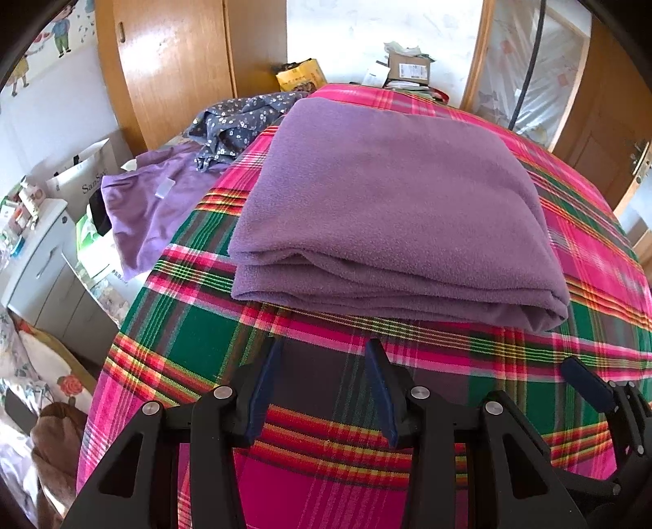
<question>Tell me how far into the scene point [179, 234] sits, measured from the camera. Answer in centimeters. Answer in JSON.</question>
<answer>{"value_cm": 17.1}</answer>
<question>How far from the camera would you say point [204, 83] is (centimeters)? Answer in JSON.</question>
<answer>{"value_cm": 63.1}</answer>
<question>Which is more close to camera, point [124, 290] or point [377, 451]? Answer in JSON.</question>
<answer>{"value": "point [377, 451]"}</answer>
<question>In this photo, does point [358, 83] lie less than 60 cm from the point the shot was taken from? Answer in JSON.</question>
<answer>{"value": false}</answer>
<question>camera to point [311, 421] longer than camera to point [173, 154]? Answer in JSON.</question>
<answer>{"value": false}</answer>
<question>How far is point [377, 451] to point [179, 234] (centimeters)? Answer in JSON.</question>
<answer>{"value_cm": 19.7}</answer>
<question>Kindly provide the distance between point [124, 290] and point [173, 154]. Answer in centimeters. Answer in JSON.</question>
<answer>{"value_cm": 26.5}</answer>
